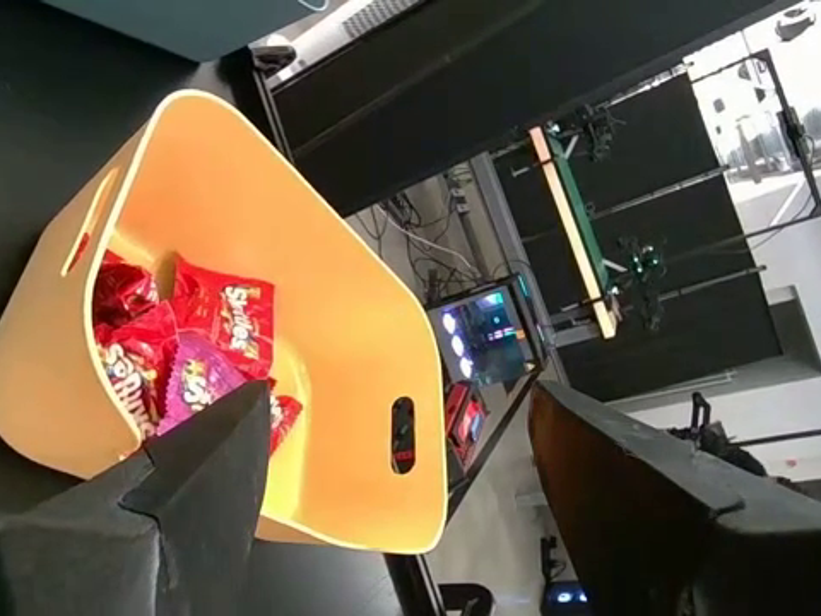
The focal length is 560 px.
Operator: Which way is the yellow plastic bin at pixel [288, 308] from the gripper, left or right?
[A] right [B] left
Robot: [B]
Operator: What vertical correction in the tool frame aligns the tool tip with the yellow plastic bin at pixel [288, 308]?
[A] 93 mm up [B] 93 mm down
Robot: [B]
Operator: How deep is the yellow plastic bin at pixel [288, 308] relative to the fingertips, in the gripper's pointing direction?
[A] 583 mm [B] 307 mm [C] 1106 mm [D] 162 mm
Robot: [B]
